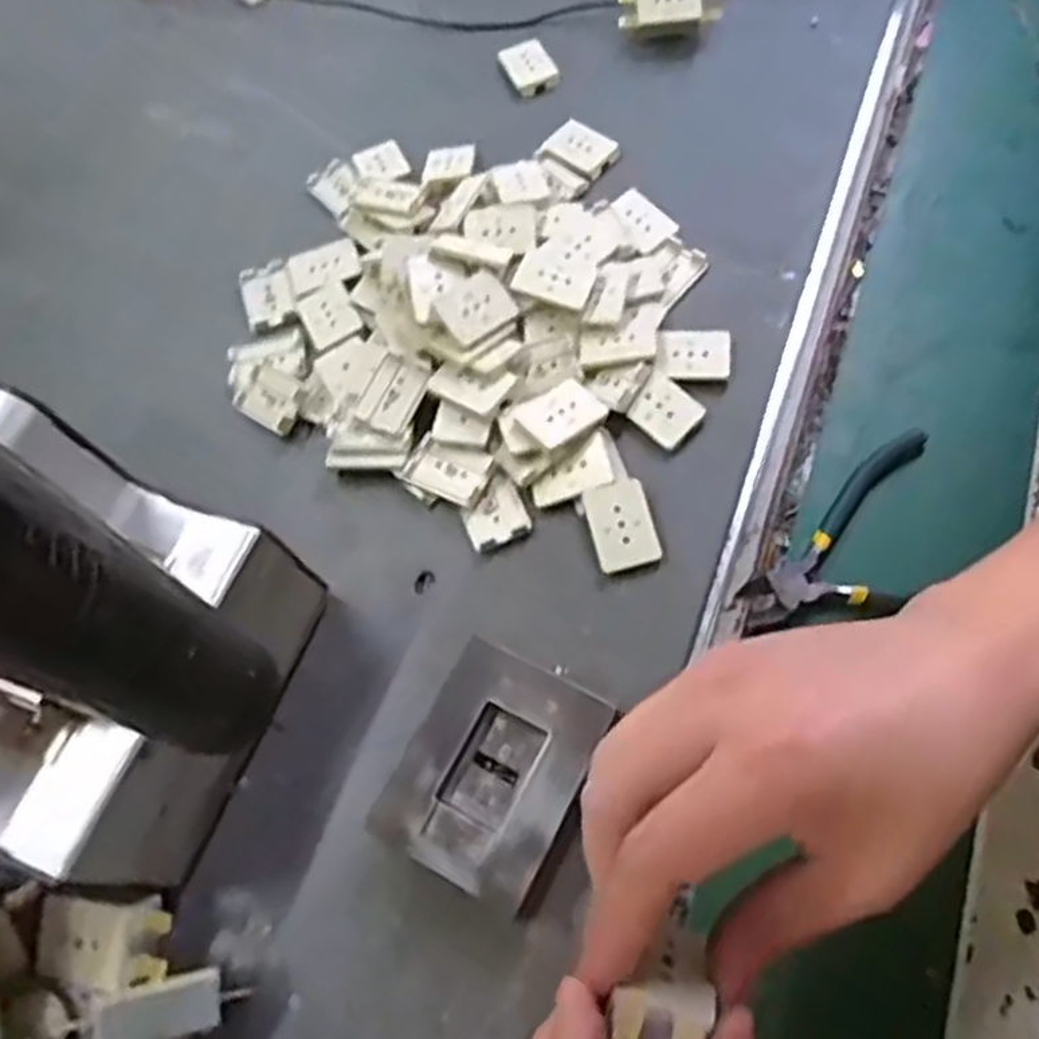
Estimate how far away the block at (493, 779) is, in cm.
33.8
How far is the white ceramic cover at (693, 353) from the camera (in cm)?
43.0
